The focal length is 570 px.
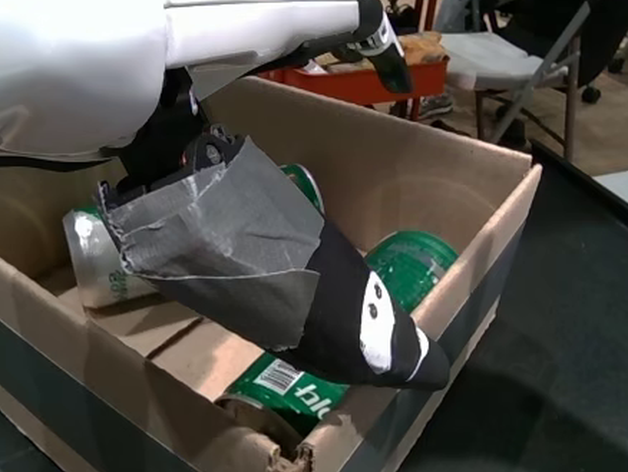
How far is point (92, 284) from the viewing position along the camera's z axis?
0.279m

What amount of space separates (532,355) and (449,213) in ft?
0.267

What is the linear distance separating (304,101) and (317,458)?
0.211 metres

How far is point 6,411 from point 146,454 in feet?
0.337

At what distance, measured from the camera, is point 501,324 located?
0.304 m

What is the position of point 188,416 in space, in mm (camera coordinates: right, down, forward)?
(-32, 46, 145)

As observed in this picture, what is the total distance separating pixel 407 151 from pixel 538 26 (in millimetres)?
1703

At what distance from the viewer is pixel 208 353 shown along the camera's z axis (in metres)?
0.277

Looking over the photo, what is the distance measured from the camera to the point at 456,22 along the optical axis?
1745mm

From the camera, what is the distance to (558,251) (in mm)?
358

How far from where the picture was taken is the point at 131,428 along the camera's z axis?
6.46 inches

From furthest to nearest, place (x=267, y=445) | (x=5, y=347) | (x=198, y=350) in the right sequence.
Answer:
1. (x=198, y=350)
2. (x=5, y=347)
3. (x=267, y=445)

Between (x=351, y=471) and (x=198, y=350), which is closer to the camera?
(x=351, y=471)

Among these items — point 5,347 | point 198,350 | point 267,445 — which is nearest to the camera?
point 267,445

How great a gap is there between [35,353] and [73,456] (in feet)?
0.147

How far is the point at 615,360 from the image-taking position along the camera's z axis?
0.288m

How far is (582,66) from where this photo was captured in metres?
1.520

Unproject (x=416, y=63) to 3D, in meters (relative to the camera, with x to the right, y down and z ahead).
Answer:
(0.235, -0.396, 1.297)

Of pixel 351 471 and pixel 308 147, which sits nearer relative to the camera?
pixel 351 471

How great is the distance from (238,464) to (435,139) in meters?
0.188

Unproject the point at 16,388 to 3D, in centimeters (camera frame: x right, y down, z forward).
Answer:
(-11.1, 5.6, 20.9)

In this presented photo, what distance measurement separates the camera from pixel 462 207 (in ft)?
0.925

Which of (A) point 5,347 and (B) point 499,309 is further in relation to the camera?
(B) point 499,309
